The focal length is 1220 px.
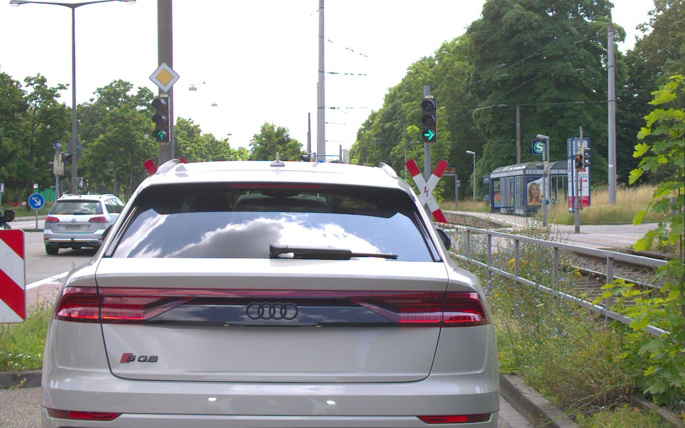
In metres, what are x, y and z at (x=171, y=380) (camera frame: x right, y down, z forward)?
(-0.64, 0.65, 4.65)

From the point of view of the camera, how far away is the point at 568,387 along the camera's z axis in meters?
8.15

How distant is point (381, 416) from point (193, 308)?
2.76ft

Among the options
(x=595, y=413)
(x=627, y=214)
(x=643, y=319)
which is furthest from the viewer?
(x=627, y=214)

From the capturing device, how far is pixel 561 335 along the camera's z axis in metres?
8.03

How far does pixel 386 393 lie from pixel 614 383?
11.5 ft

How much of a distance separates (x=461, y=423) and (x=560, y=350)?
336 centimetres

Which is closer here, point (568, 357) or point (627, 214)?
point (568, 357)

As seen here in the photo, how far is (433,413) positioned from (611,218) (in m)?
48.3

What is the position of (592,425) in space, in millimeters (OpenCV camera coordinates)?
(1507, 1283, 7318)

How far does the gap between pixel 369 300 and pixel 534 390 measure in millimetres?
3552

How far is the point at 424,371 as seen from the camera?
475 centimetres

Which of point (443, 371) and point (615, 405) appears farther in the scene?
point (615, 405)

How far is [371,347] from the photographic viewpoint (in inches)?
186

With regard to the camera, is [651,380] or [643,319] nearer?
[651,380]

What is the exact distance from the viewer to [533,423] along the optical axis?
8.18 meters

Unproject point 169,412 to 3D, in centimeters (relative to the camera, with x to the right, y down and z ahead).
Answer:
(-64, 76, 461)

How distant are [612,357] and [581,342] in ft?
0.99

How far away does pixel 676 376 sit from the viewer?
692cm

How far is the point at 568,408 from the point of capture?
8108mm

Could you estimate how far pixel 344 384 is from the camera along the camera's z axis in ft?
15.4

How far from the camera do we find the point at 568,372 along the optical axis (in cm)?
775

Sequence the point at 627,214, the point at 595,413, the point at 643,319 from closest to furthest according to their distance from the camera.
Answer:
the point at 595,413
the point at 643,319
the point at 627,214
